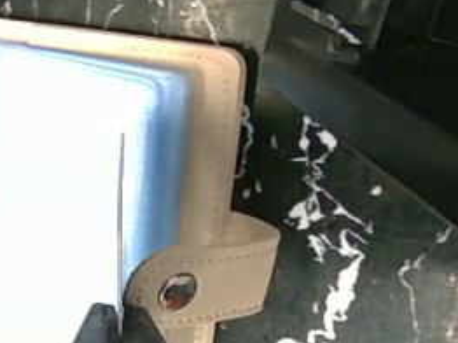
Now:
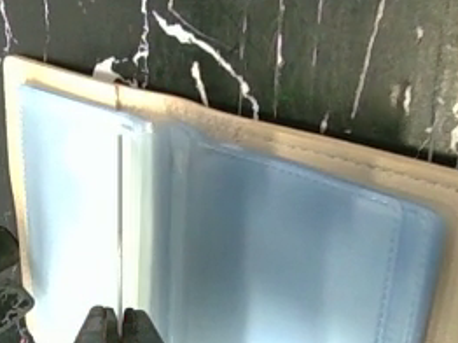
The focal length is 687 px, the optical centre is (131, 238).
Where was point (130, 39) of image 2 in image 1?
out of view
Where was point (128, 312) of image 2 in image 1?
moved
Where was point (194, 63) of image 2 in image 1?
out of view
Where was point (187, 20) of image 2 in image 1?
out of view
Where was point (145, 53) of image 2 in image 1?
out of view
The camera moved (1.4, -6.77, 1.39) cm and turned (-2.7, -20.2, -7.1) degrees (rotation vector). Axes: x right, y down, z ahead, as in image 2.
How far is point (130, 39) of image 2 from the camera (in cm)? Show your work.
Match in image 1: out of view, so can't triangulate
Depth ≈ 17.7 cm
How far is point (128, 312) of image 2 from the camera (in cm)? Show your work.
Match in image 1: it moved, so can't triangulate
Depth ≈ 14.1 cm
